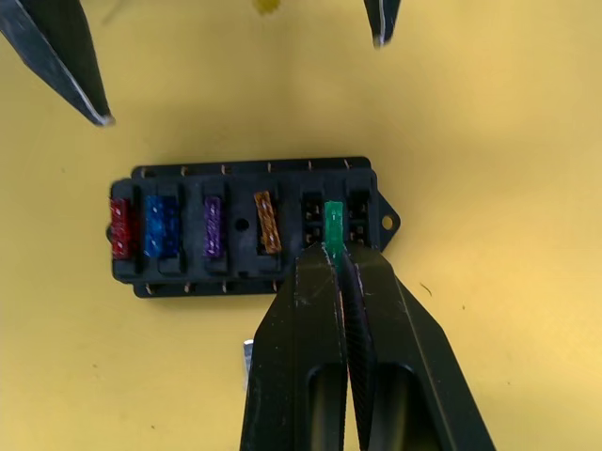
Can you tell if the green fuse is more than 10 in away from the camera? (Use 'none' if it's out of view.)
=> no
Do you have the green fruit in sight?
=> no
Say which is nearer to the lens: the spot at (435, 350) or the spot at (16, 435).
=> the spot at (435, 350)
